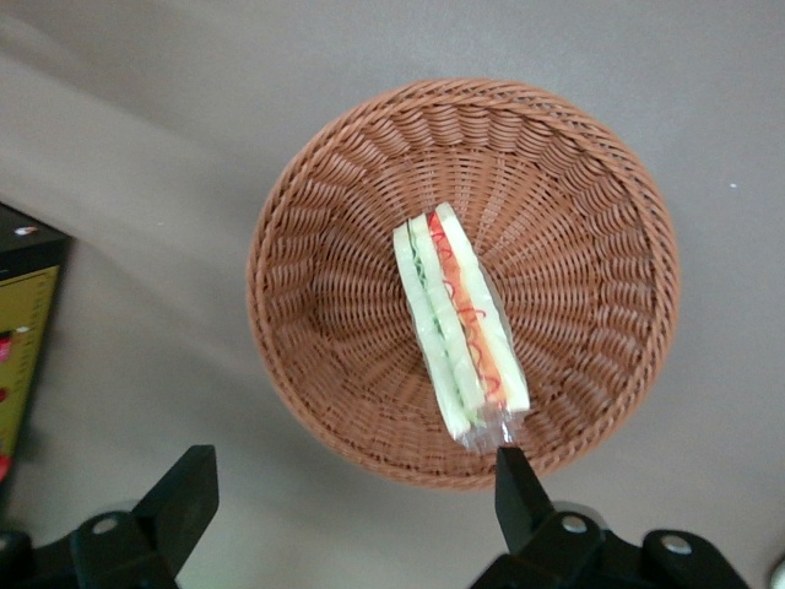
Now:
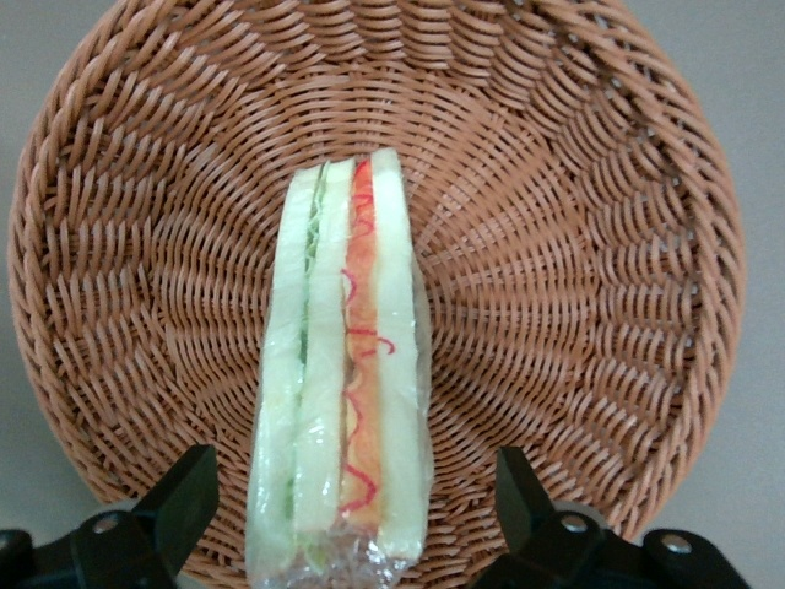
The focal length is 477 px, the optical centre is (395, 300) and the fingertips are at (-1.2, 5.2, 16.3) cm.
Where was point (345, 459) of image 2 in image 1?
[479, 373]
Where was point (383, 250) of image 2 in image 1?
[461, 263]
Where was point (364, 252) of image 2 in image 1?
[453, 268]
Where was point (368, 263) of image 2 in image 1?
[457, 273]
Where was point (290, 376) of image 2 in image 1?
[438, 343]
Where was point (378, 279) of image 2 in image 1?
[465, 280]
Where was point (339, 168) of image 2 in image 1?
[418, 222]
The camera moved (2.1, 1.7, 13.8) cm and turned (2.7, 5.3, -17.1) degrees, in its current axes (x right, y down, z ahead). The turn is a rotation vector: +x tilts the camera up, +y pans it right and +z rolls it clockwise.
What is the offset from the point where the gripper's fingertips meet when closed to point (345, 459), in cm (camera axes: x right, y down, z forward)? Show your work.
Same point in image 1: (479, 373)
Lens distortion: small
With the camera's turn undone = (479, 373) rotated by (-2.7, -5.3, 17.1) degrees = (407, 410)
Shift in x = 407 - 345 = 62 px
Pixels from centre = 407 - 395 = 12 px
Depth = (focal length * move right - pixels from centre * move ahead) / shift = (477 * 2.1 - 12 * 13.8) / 62 = (1001.7 - 165.6) / 62 = 836.1 / 62 = 13.5 cm
Right of the camera = (x - centre x) * depth / focal length = (345 - 395) * 13.5 / 477 = -1.4 cm
Down from the camera = (y - centre y) * depth / focal length = (459 - 300) * 13.5 / 477 = 4.5 cm
From the fingertips = (right, down, depth) - fingertips = (-1.4, 4.5, 13.5) - (-1.2, 5.2, 16.3) = (-0.2, -0.7, -2.8) cm
Between the fingers? maybe
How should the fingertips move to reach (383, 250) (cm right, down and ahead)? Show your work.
Same point in image 1: (461, 263)
Lens distortion: small
With the camera's turn undone = (461, 263) rotated by (-2.7, -5.3, 17.1) degrees = (422, 300)
Shift in y = 300 - 250 = 50 px
Pixels from centre = 300 - 300 = 0 px
Depth = (focal length * move down - pixels from centre * move ahead) / shift = (477 * 1.7 - 0 * 13.8) / 50 = (810.9 - 0) / 50 = 810.9 / 50 = 16.2 cm
Right of the camera = (x - centre x) * depth / focal length = (383 - 395) * 16.2 / 477 = -0.4 cm
Down from the camera = (y - centre y) * depth / focal length = (250 - 300) * 16.2 / 477 = -1.7 cm
From the fingertips = (right, down, depth) - fingertips = (-0.4, -1.7, 16.2) - (-1.2, 5.2, 16.3) = (0.8, -6.9, -0.1) cm
Between the fingers? no
